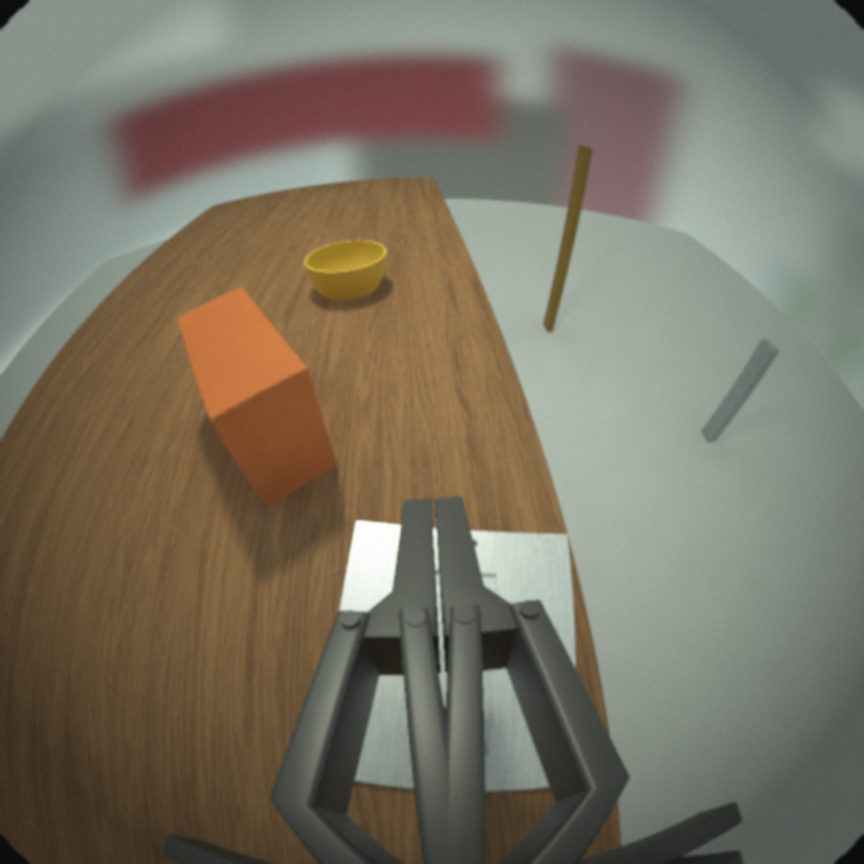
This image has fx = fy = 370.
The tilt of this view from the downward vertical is 40 degrees.
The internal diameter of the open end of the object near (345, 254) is 10.1 centimeters.
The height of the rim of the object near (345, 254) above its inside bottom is 4.3 centimeters.
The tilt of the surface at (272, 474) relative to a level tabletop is 90 degrees.
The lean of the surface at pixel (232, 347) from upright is 90 degrees.
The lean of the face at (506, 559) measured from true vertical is 90 degrees.
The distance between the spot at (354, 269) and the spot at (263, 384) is 25.6 centimeters.
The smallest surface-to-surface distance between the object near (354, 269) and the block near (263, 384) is 12.6 centimeters.
